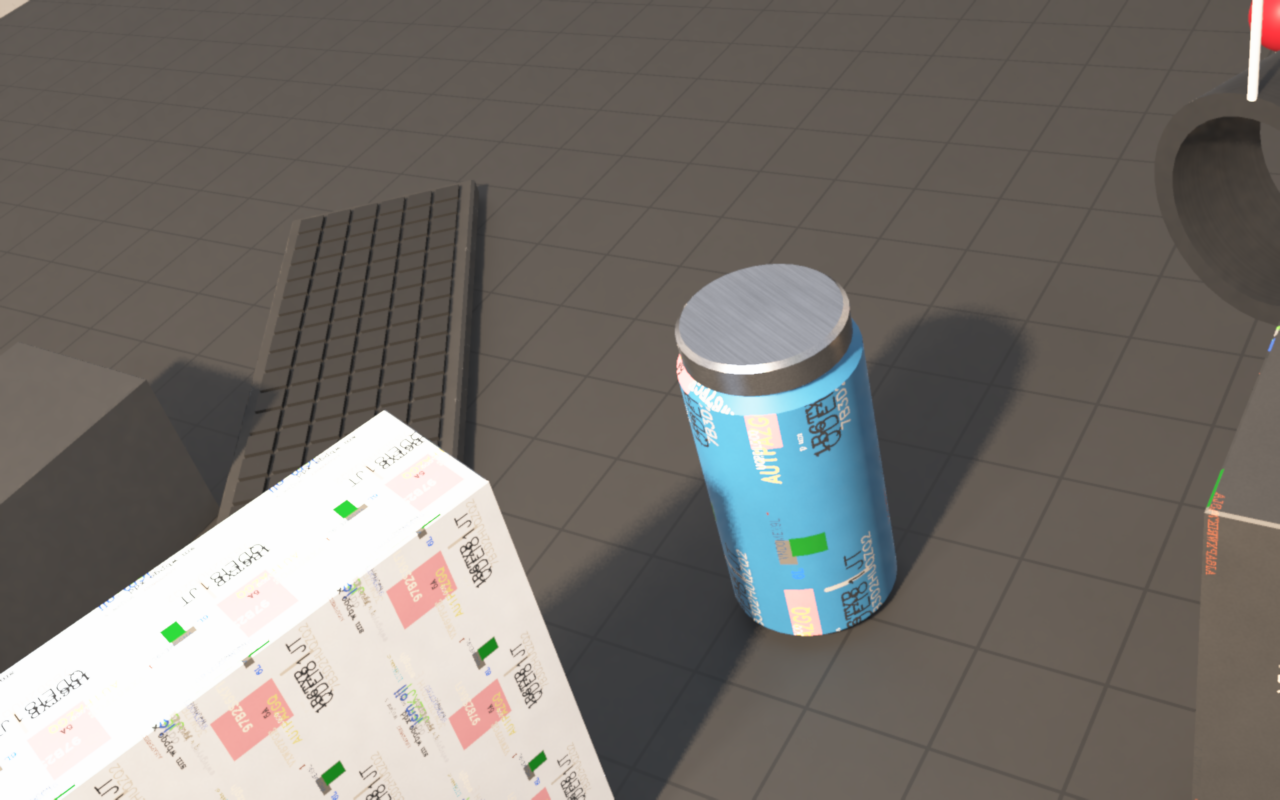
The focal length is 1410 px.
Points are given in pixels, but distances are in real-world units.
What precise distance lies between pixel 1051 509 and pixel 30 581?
47.7 centimetres

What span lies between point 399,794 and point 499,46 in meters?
0.807

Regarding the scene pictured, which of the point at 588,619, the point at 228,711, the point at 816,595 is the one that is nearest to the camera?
the point at 228,711

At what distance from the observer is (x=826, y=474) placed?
1.786 feet

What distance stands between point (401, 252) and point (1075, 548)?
470 millimetres

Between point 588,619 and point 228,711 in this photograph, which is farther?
point 588,619

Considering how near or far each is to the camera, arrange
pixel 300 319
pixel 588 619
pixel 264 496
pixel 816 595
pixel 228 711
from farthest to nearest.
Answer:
pixel 300 319
pixel 588 619
pixel 816 595
pixel 264 496
pixel 228 711

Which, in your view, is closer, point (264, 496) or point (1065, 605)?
point (264, 496)

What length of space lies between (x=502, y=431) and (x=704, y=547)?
0.504ft

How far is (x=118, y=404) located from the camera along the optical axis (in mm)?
692

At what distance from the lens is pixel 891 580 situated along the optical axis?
1.992 feet

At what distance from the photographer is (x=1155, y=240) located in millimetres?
764

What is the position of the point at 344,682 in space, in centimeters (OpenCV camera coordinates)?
(-8.8, 8.4, 41.9)

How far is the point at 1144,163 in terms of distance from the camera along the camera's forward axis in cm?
82.1

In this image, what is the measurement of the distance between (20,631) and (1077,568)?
1.601ft

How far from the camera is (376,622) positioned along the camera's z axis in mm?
419

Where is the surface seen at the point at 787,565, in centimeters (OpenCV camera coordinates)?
(6.0, 6.7, 57.4)

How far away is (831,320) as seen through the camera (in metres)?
0.524

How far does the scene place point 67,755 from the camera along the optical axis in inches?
14.90

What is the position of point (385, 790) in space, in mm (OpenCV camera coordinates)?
(-81, 124, 448)

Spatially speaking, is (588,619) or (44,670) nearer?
(44,670)

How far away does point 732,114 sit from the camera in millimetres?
974

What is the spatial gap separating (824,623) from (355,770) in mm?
230
